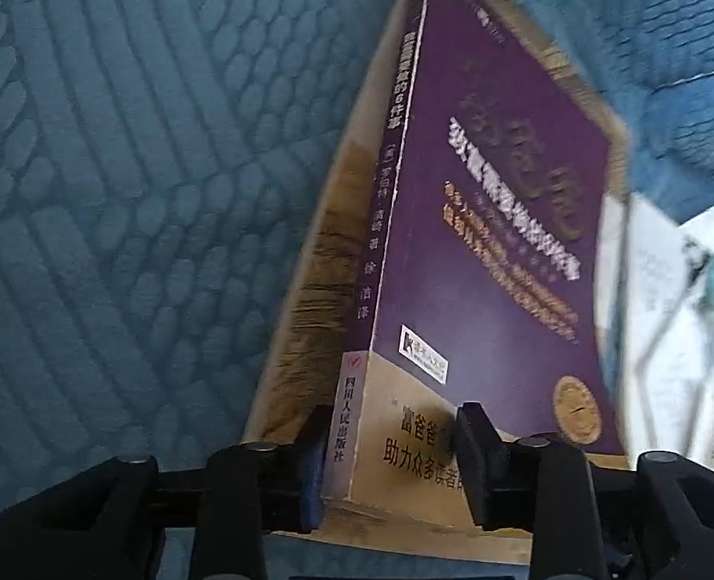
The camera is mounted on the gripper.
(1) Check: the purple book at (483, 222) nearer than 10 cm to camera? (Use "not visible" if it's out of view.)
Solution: Nope.
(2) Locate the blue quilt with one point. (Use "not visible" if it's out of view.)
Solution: (91, 135)
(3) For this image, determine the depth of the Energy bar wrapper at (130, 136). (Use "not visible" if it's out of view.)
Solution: not visible
